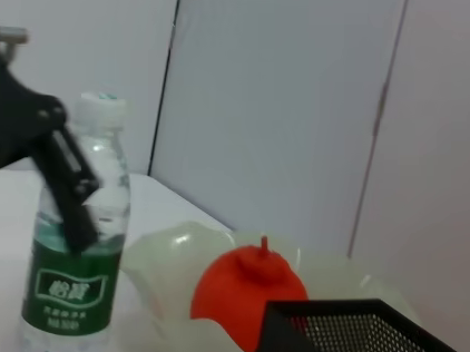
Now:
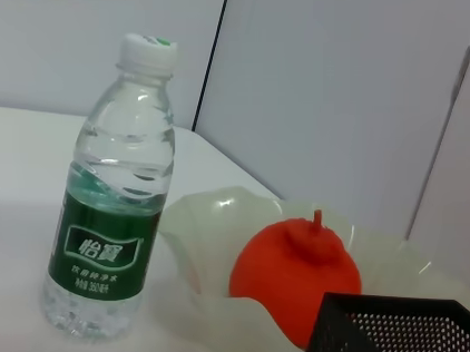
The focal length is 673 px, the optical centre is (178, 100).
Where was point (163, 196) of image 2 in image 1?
[122, 236]
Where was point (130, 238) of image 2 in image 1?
[96, 276]
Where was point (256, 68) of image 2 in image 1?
[201, 110]
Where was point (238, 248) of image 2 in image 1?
[196, 279]
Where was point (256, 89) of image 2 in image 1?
[203, 130]
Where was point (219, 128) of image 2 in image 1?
[173, 171]
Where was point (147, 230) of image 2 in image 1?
[110, 267]
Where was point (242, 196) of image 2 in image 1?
[197, 231]
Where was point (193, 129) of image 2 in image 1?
[148, 174]
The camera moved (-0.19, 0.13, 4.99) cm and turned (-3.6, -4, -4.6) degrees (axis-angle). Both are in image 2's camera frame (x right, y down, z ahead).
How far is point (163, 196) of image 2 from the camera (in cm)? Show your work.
Same point in image 1: (122, 236)
Lens distortion: small
With the camera's turn undone = (122, 236) rotated by (3.6, 4, 4.6) degrees = (161, 189)
Parallax in y = 189 - 196 = -7 px, too small to triangulate
Estimated depth: about 39.4 cm
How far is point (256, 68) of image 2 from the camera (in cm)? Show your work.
Same point in image 1: (201, 110)
Lens distortion: small
With the camera's turn undone = (201, 110) rotated by (3.6, 4, 4.6) degrees = (249, 71)
Parallax in x = 249 - 256 = -7 px, too small to triangulate
Estimated depth: about 80.5 cm
